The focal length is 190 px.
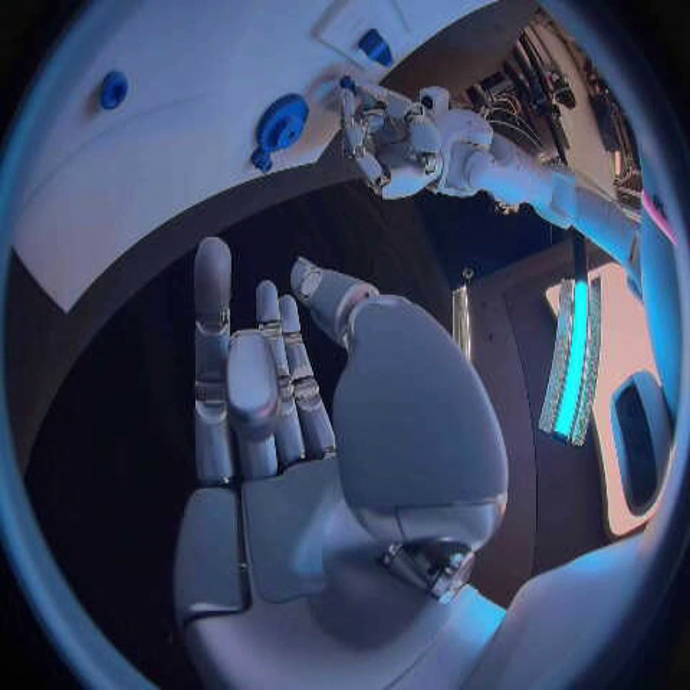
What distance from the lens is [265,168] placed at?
0.579 feet

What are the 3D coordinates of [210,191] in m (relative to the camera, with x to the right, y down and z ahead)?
(-0.142, -0.132, 0.158)

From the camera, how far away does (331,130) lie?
0.23m

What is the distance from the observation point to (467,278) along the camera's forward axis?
8.189ft

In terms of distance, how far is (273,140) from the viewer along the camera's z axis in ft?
0.50

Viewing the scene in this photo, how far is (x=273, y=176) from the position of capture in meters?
0.26

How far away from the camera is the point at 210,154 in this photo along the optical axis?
11.8 centimetres

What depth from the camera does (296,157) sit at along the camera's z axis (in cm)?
23.7

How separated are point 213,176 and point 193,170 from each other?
0.03 meters

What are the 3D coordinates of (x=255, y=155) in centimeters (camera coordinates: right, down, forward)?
(-9.6, -16.7, 16.4)

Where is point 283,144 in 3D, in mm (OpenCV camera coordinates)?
(-62, -171, 161)

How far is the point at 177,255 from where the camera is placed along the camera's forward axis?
0.20 meters

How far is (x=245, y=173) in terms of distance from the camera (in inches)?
7.14
